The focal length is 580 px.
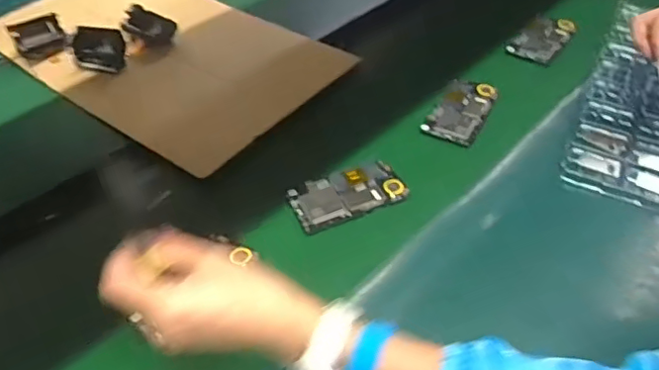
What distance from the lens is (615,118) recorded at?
70.3cm

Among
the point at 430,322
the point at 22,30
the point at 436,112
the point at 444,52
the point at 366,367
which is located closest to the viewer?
the point at 366,367

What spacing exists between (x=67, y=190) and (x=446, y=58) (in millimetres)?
796

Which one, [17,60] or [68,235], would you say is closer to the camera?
[68,235]

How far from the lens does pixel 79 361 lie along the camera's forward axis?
1.990 feet

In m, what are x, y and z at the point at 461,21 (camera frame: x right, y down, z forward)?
(0.248, -0.307, 1.082)

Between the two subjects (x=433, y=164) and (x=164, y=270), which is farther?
(x=433, y=164)

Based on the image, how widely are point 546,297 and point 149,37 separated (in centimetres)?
63.8

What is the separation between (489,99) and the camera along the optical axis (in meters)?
0.741

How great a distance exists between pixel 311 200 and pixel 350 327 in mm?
231

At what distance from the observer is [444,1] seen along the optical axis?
1099mm

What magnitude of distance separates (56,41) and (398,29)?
2.274 feet

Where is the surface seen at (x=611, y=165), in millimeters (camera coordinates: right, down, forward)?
(314, -22, 642)

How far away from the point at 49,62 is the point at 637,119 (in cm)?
78.7

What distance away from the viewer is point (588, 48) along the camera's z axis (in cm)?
82.3

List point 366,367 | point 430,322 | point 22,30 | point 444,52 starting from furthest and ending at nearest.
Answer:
1. point 444,52
2. point 22,30
3. point 430,322
4. point 366,367

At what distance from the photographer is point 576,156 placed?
0.657 metres

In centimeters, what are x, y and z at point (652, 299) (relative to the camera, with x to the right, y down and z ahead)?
(30.2, 10.7, 53.9)

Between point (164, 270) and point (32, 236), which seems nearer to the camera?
point (164, 270)

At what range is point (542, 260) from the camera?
60.5cm

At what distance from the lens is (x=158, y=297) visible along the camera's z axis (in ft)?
1.344

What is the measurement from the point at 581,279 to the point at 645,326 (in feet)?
0.233

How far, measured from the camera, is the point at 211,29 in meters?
0.860
